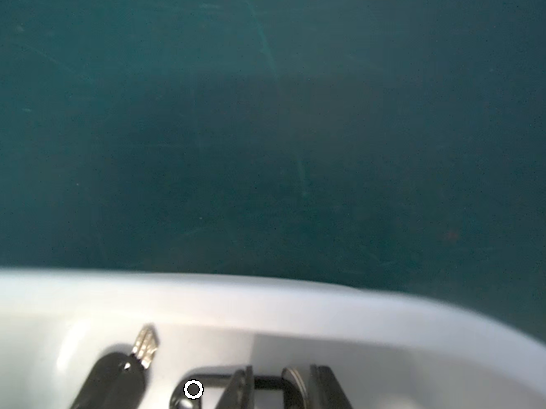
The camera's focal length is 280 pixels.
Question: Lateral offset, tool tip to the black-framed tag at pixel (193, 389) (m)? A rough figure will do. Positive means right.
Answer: -0.03

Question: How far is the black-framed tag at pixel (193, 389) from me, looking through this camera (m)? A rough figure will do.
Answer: 0.10

